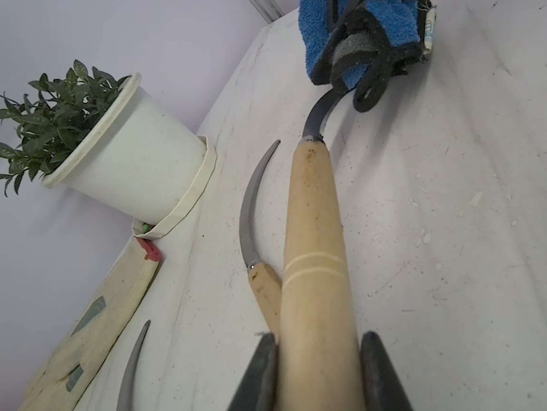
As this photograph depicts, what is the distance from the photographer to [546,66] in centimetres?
17.5

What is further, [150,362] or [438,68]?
[150,362]

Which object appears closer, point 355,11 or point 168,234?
point 355,11

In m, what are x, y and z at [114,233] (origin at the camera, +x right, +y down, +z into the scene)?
(-0.254, 0.038, 0.584)

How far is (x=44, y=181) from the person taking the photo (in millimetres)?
406

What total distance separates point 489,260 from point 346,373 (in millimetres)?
121

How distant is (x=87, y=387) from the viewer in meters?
0.41

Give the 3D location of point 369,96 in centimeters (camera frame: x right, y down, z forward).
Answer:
(6.5, -6.9, 20.2)

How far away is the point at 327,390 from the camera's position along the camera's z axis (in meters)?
0.08

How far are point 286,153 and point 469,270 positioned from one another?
0.757ft

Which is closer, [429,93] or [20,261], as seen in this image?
[429,93]

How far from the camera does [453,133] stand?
20.6 cm

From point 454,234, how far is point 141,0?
63.8cm

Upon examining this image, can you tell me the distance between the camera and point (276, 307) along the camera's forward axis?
0.22 meters

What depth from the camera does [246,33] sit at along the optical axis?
2.314 feet

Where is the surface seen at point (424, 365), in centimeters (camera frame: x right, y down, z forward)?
(7.6, 7.4, 15.8)

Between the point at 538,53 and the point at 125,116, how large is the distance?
403mm

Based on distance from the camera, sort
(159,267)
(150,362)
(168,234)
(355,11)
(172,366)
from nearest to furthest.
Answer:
(355,11) → (172,366) → (150,362) → (159,267) → (168,234)

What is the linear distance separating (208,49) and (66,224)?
38.3 centimetres

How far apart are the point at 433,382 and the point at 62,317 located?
560mm

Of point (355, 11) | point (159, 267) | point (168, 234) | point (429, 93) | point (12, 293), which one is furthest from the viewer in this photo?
point (12, 293)

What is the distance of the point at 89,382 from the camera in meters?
0.41

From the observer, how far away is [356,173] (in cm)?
25.9
